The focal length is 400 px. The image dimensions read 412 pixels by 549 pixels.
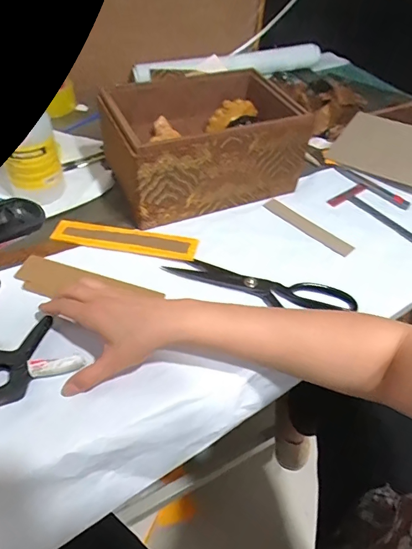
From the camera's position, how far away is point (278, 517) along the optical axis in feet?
3.17

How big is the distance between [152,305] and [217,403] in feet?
0.43

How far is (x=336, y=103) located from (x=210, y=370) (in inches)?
26.29

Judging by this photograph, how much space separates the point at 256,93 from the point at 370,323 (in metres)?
0.45

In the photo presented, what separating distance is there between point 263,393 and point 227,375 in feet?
0.19

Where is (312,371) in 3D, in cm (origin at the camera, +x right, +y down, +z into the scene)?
(10.4, 9.5, 39.1)

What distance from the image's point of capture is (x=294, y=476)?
0.92m

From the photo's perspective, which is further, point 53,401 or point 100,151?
point 100,151

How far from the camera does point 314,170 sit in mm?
719

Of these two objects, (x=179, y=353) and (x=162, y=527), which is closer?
(x=179, y=353)

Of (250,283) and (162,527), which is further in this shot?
(162,527)

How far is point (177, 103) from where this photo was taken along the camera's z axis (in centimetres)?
64.0

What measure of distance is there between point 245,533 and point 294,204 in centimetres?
80.3

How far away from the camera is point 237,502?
38.81 inches

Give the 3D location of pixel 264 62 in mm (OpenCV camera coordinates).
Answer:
(146, -530, 998)

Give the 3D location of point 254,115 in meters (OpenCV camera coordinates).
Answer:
(0.079, -0.259, 0.651)

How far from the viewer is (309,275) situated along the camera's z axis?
784 millimetres

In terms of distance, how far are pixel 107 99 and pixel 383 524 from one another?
63.8cm

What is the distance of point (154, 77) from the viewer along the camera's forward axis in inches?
34.09

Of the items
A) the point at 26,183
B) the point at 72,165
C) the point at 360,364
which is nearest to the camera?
the point at 360,364

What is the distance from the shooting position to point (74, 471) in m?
0.38

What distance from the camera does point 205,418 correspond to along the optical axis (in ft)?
1.43

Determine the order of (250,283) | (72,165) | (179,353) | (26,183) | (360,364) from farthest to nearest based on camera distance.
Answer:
1. (72,165)
2. (26,183)
3. (250,283)
4. (179,353)
5. (360,364)
